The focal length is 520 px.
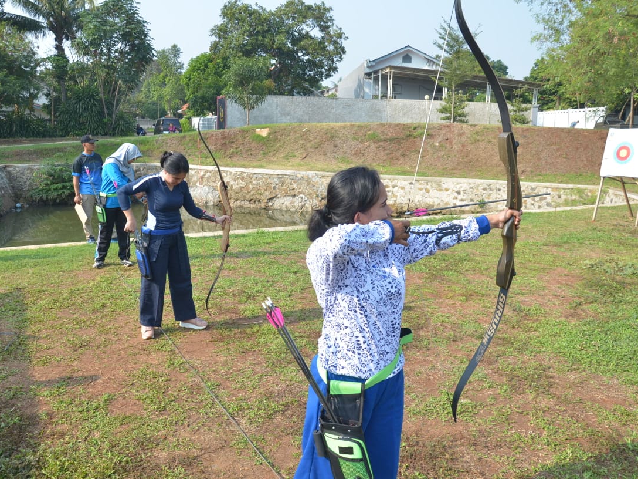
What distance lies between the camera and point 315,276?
6.51ft

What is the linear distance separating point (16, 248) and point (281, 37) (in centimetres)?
2997

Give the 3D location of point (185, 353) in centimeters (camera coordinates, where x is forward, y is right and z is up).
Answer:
(442, -114, -97)

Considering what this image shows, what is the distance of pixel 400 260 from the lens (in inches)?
82.6

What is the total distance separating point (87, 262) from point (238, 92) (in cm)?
2010

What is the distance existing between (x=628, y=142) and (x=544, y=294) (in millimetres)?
5427

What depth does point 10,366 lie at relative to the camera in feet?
13.5

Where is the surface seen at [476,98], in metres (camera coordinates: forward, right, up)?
(34.69, 10.58, 9.44)

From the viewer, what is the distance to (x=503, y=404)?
11.6 feet

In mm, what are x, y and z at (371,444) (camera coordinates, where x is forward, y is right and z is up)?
(2013, 205, -799)

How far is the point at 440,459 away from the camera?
9.78 ft

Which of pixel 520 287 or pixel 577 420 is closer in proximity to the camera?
pixel 577 420

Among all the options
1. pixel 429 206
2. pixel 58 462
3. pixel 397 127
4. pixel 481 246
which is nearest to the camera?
pixel 58 462

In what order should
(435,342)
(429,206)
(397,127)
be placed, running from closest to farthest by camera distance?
1. (435,342)
2. (429,206)
3. (397,127)

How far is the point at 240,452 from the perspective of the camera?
3079 millimetres

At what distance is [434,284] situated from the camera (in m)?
6.25

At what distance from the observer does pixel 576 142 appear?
64.7 ft

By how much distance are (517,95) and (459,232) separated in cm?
3117

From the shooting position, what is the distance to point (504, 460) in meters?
2.96

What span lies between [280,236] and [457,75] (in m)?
18.3

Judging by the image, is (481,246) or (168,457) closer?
(168,457)

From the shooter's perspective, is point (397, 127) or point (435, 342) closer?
point (435, 342)

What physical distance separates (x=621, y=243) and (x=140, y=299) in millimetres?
7069
